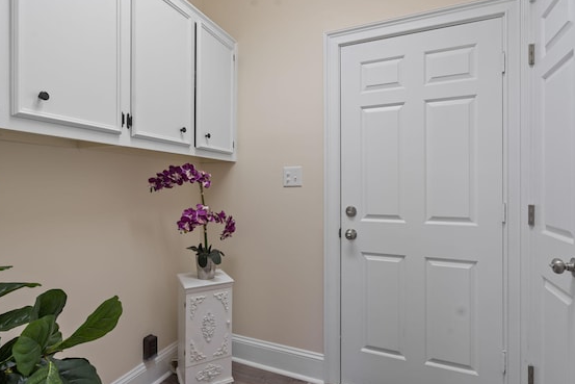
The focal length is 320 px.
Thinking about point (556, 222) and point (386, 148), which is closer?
point (556, 222)

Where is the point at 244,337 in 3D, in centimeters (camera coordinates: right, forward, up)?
(-28, 214, -97)

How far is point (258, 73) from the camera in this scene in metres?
2.09

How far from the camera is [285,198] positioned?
2017mm

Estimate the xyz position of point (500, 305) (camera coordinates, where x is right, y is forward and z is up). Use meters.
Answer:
(1.03, 1.55, -0.55)

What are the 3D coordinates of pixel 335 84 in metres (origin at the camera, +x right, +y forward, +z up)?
(0.28, 1.87, 0.62)

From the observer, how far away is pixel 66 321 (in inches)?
56.2

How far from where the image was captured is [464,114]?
161 cm

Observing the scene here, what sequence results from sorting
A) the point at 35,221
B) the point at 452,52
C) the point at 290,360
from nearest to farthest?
the point at 35,221 → the point at 452,52 → the point at 290,360

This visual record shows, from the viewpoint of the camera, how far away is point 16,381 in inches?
23.0

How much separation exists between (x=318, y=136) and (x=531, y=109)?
3.39 feet

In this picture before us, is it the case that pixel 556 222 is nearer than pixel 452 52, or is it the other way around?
pixel 556 222

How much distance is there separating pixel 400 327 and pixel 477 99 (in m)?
1.24

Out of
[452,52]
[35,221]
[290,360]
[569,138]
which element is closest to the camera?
[569,138]

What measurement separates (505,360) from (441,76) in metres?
1.42

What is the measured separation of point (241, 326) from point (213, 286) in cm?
56

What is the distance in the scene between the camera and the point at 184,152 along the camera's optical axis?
1682 millimetres

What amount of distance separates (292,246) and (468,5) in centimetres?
157

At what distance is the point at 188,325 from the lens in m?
1.70

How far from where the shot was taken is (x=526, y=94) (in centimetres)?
148

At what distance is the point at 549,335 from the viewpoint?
1279 millimetres

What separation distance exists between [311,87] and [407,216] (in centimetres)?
93
